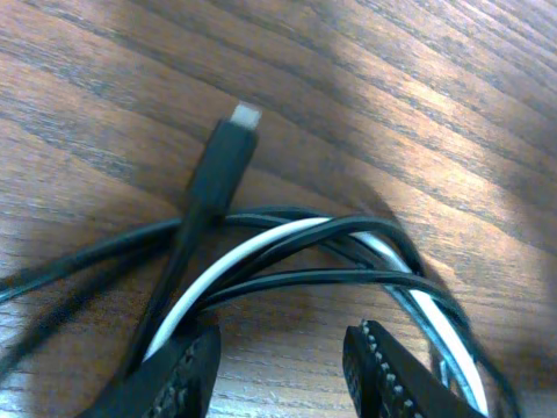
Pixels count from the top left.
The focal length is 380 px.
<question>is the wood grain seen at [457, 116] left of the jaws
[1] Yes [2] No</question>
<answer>[2] No</answer>
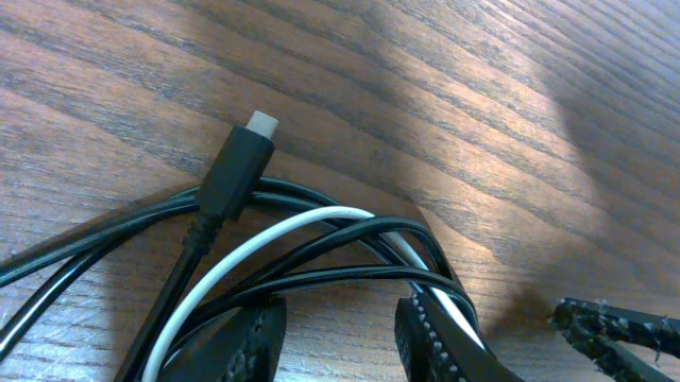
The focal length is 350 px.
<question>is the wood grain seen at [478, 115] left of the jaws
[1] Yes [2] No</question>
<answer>[2] No</answer>
